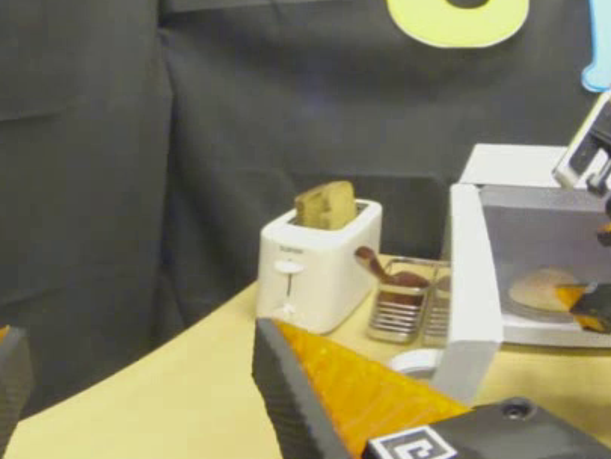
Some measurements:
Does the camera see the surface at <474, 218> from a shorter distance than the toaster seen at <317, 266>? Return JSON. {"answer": true}
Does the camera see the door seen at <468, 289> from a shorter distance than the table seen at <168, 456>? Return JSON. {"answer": true}
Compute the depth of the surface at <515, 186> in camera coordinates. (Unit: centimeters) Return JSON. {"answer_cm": 54}
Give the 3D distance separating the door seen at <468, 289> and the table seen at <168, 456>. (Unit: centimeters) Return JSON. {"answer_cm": 34}
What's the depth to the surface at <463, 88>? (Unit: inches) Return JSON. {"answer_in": 36}
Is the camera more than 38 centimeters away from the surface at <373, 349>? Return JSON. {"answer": true}
